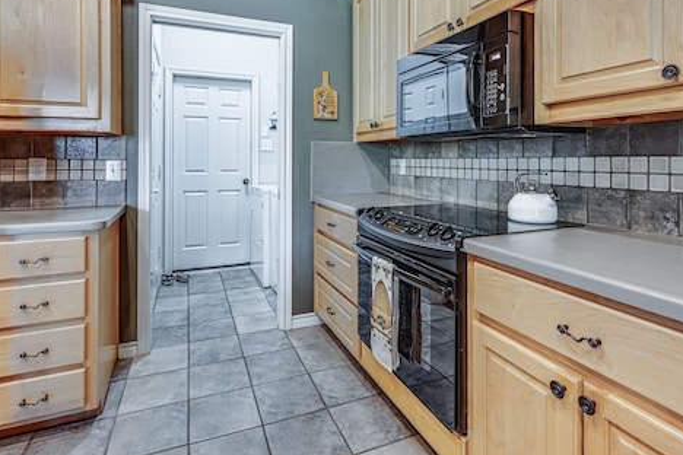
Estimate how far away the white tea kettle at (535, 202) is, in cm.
156.0
